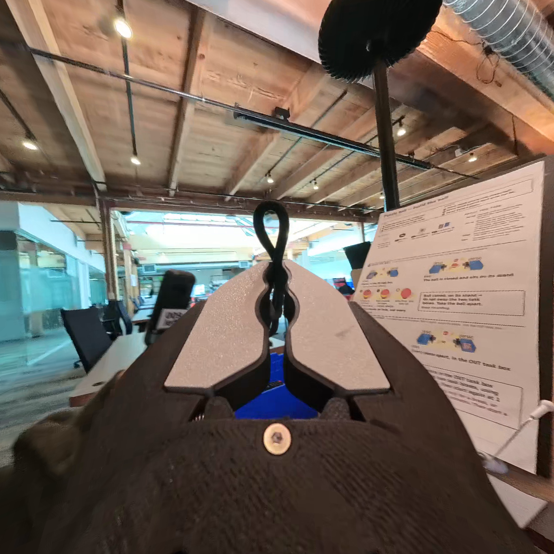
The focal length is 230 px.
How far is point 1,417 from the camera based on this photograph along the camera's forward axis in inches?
87.24

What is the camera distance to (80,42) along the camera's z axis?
2183mm

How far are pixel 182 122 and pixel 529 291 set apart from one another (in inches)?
147.63

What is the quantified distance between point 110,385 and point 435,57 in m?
3.150

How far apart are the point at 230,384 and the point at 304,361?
0.023 meters

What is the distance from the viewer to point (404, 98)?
6.185 feet

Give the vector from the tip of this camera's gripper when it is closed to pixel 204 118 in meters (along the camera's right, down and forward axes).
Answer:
(-1.034, -2.251, 3.166)

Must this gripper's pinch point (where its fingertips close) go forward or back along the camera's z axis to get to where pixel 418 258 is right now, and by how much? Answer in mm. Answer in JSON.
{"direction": "forward", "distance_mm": 302}

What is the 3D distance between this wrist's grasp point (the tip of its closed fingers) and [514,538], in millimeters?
124

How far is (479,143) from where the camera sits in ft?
13.602

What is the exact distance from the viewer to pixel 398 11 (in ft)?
2.504

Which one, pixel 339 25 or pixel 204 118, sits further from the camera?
pixel 204 118

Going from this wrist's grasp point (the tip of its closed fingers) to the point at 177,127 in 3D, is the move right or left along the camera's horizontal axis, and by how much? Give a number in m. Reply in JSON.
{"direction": "left", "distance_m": 1.455}

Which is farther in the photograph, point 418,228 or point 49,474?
point 418,228

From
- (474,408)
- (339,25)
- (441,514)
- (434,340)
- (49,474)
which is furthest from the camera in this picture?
(339,25)

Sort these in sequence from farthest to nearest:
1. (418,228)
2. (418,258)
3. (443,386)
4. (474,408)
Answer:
(418,228) → (418,258) → (443,386) → (474,408)

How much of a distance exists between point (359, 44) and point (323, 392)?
1.223 m

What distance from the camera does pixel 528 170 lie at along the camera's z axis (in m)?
0.375

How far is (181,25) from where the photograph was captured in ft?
7.040

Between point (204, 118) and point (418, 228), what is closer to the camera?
point (418, 228)

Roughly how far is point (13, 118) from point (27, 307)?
3.155m

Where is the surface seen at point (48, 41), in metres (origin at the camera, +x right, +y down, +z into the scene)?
(-1.899, -1.949, 1.928)

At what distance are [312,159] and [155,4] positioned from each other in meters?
3.166

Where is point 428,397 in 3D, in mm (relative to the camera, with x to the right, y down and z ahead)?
(40, 32, 62)

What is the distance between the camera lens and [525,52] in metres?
1.849

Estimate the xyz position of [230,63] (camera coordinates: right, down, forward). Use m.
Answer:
(-0.510, -2.325, 2.526)

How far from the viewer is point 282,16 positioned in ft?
4.107
